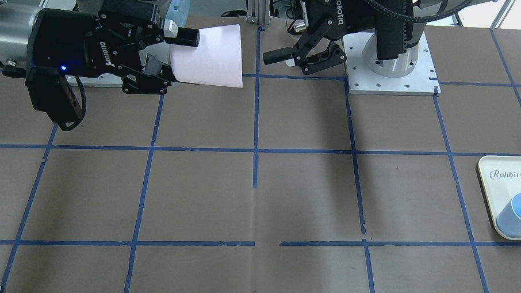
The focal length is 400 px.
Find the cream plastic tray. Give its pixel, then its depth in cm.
(502, 178), 95.9 cm
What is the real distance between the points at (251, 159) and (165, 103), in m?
0.282
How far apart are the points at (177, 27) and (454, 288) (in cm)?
71.3
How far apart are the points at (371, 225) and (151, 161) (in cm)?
52.9
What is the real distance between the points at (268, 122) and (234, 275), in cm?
39.7
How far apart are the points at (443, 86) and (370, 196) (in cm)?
41.5
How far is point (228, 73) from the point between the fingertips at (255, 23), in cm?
6.9
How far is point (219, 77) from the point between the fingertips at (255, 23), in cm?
7.8
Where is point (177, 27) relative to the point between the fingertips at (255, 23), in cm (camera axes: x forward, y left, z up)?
-2.1, 8.9, -1.3
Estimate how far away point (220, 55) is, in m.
0.475
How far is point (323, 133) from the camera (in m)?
1.002
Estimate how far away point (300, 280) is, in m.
0.819
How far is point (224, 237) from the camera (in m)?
0.859
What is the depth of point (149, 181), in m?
0.912
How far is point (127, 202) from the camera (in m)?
0.887
